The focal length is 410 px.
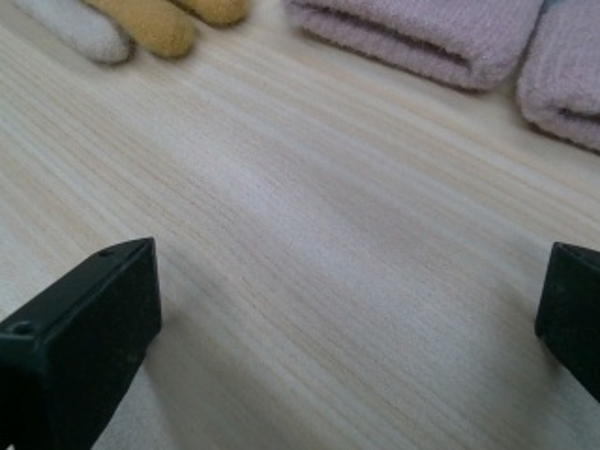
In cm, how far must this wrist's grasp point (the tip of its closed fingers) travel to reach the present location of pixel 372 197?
1.7

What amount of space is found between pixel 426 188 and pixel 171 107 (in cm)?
8.3

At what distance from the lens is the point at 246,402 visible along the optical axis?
9.2 centimetres

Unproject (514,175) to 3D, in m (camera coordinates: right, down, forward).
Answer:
(0.062, -0.014, 0.117)

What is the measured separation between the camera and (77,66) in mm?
140

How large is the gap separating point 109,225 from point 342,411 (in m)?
0.077

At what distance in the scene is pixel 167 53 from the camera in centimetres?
13.5

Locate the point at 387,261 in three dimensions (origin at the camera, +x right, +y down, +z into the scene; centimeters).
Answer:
(2.3, 1.0, 10.6)

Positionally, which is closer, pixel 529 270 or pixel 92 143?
pixel 529 270

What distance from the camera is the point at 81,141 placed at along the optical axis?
0.125 meters

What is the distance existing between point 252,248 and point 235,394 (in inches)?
1.42

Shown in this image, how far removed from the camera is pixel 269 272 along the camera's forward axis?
0.345 feet

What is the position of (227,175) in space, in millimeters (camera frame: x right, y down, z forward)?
(-21, -14, 119)

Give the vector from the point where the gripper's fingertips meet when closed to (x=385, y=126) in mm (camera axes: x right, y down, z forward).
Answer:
(16, -37, 14)

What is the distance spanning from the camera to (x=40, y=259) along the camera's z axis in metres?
0.108

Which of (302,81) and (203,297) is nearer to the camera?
(203,297)

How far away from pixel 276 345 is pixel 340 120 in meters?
0.071

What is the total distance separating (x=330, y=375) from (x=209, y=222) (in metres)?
0.051

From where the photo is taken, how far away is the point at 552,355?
0.310ft

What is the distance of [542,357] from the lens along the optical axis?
9.4 cm

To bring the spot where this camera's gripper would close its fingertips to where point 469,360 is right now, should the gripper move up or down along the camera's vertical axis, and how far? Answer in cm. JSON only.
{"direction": "down", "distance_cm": 2.5}

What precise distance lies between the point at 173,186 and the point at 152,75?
0.150 feet

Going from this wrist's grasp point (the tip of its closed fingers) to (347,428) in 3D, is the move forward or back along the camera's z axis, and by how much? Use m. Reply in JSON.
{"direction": "back", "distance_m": 0.024}

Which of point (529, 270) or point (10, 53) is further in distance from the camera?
point (10, 53)

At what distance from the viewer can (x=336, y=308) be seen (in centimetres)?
10.1
